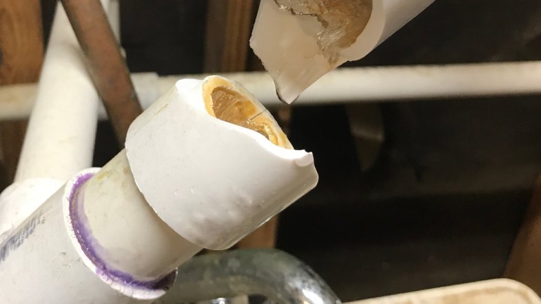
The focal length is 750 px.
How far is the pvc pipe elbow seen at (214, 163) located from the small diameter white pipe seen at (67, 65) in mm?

171mm

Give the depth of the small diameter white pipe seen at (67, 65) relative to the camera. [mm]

312mm

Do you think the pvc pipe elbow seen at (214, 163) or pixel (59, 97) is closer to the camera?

the pvc pipe elbow seen at (214, 163)

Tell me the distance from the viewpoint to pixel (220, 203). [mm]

157mm

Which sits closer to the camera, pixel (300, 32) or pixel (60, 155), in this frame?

pixel (300, 32)

